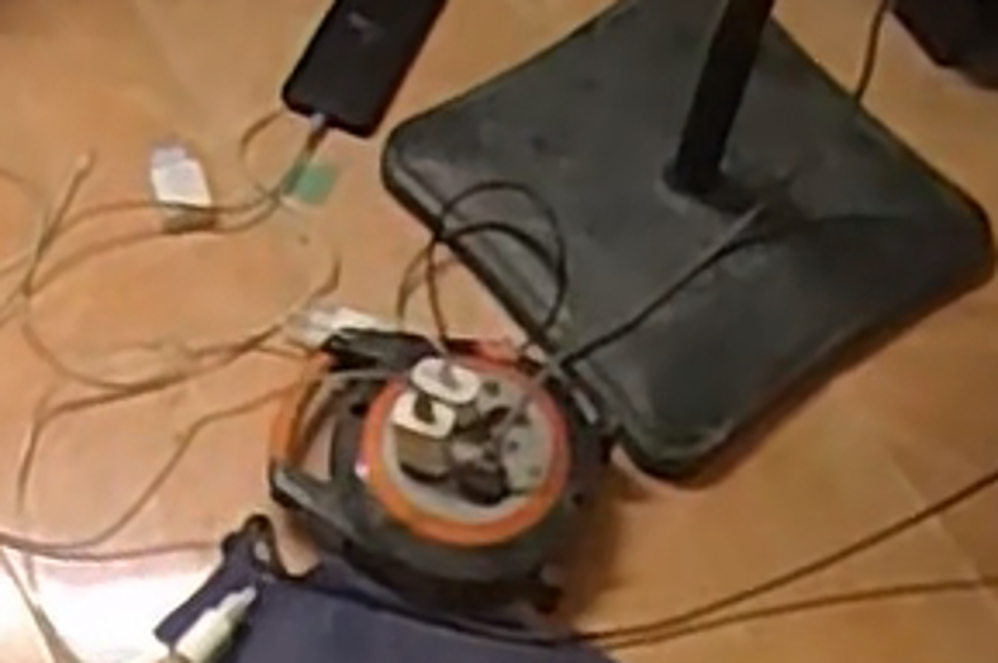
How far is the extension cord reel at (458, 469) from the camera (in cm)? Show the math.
Edges: (269, 469), (606, 469)
True size ≈ 23.8 cm
Size in the image = 606 - 269 = 337 px
Focal length ≈ 2010 px
Depth = focal length * true size / size in the image = 2010 * 23.8 / 337 = 142.0 cm
